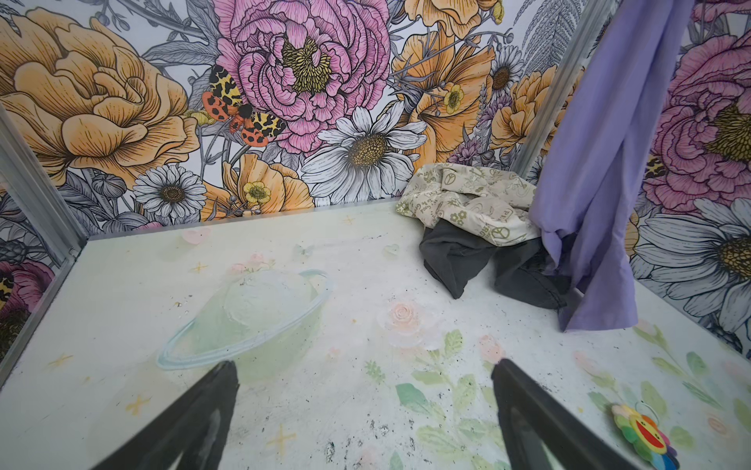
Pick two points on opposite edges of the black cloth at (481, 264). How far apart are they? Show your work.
Actual span ≈ 28.3 cm
Opposite edges: (422, 253), (569, 282)
Span in the image = √((569 − 422)² + (282 − 253)²) = 150 px
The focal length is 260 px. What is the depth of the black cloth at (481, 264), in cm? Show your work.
Distance = focal length × actual span / span in the image = 260 × 28.3 / 150 = 49.1 cm
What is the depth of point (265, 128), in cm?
55.8
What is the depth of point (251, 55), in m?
0.481
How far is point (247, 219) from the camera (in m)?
0.627
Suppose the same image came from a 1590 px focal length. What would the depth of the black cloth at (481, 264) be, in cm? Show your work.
Distance = focal length × actual span / span in the image = 1590 × 28.3 / 150 = 300.0 cm
